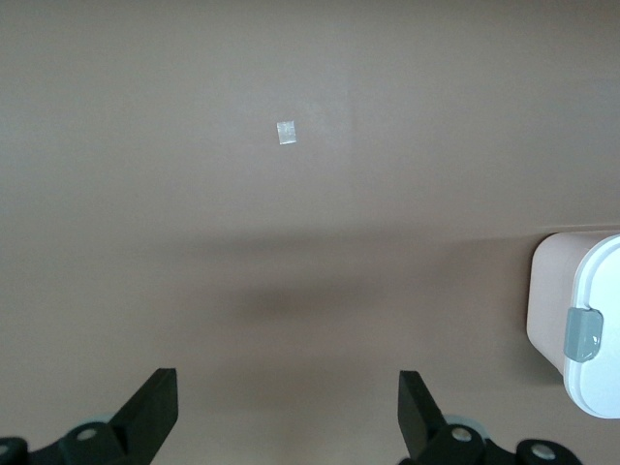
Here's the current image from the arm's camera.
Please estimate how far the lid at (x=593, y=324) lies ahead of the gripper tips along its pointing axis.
272 mm.
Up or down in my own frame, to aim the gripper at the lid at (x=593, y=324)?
Down.
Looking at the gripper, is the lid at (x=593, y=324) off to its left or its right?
Right.
